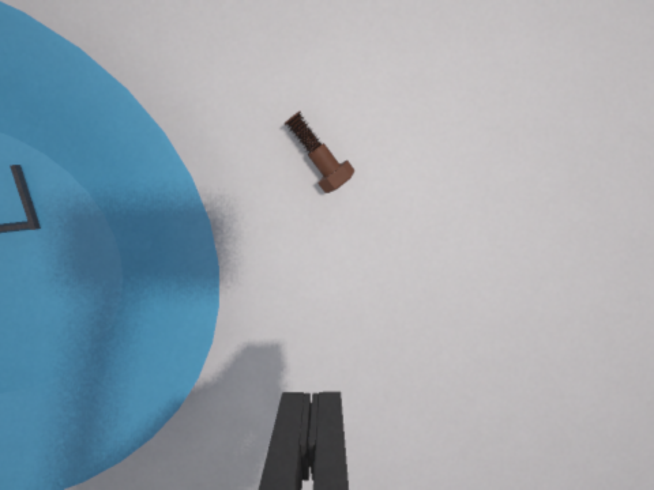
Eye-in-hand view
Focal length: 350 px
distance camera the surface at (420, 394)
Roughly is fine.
I'd estimate 21 centimeters.
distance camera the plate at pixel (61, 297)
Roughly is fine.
I'd estimate 17 centimeters.
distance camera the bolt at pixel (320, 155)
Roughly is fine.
I'd estimate 16 centimeters.
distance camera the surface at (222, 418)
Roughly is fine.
I'd estimate 20 centimeters.
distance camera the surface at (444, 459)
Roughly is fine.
I'd estimate 23 centimeters.
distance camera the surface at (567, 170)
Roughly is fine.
I'd estimate 19 centimeters.
